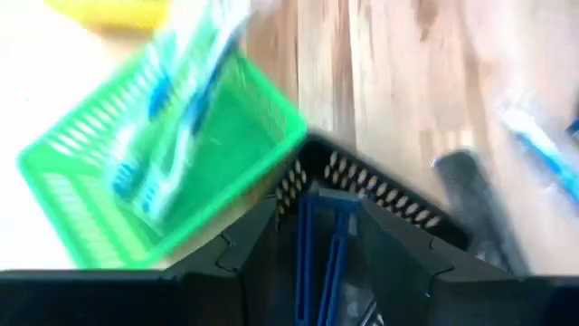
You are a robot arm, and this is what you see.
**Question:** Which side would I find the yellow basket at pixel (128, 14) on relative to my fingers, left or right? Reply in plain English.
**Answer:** With the gripper as reference, the yellow basket at pixel (128, 14) sits to the left.

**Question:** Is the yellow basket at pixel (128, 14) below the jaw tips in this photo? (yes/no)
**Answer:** No.

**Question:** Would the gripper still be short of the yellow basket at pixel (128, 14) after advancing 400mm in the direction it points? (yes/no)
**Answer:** No

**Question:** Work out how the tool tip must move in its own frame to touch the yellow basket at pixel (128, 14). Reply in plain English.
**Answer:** The fingertips will meet the yellow basket at pixel (128, 14) after a gripper-frame move of 0.137m to the left, 0.089m up and 0.154m forward.

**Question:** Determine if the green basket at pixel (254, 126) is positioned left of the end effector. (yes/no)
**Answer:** Yes

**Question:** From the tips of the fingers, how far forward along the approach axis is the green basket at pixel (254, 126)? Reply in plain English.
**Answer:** To be level with the green basket at pixel (254, 126), the gripper must still advance 0.136m.

